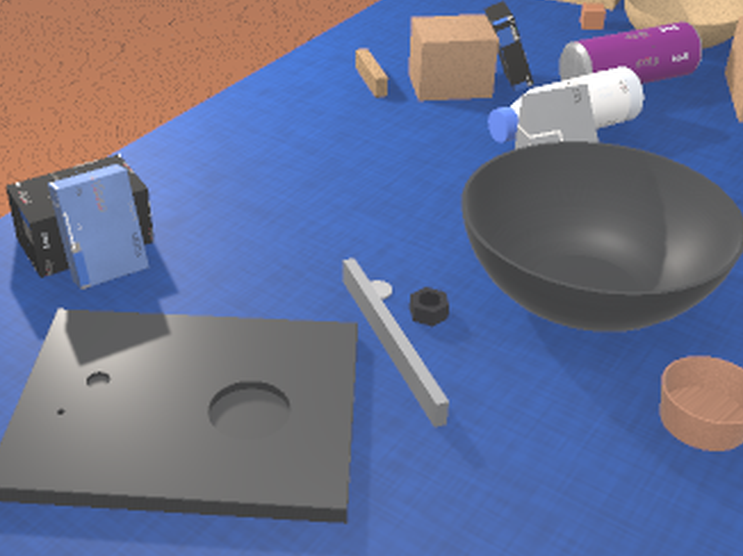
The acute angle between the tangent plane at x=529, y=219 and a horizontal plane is 47 degrees.
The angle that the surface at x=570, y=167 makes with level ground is 70 degrees.
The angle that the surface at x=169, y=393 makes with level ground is 0 degrees.
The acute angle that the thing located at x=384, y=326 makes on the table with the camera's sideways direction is 68 degrees.
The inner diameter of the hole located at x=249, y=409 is 0.053 meters.
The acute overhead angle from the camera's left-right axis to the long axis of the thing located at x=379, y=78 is 73 degrees.
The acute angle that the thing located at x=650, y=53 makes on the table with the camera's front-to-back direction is 65 degrees.
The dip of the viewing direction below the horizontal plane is 37 degrees.
